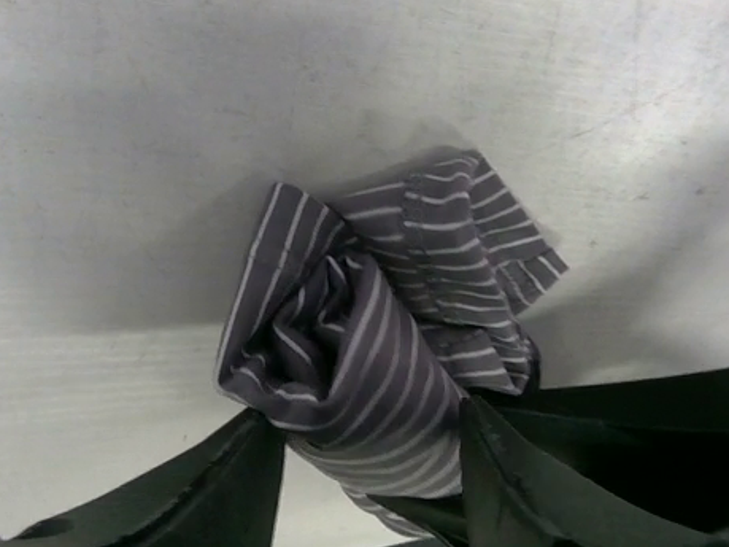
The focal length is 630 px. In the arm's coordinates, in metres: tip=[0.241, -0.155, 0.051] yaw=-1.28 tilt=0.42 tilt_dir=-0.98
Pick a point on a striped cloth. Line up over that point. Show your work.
Striped cloth: pixel (383, 294)
Where the gripper would land: (374, 406)
Error right in the image: about 0.008 m
Error up in the image: about 0.022 m
Image right, in the arm's axes = (cos(yaw), sin(yaw)) = (cos(-1.28), sin(-1.28)) = (0.287, -0.958)
Image up, in the arm's axes = (-sin(yaw), cos(yaw)) = (0.958, 0.287)
Move = error right * image right + error up * image up = 0.008 * (0.287, -0.958) + 0.022 * (0.958, 0.287) = (0.023, -0.001) m
Goal = tip + move = (0.241, -0.155) + (0.023, -0.001) = (0.264, -0.156) m
Distance to move = sqrt(0.023^2 + (-0.001)^2) = 0.023 m
Already lined up (within 0.02 m)? 0.023 >= 0.02, so no
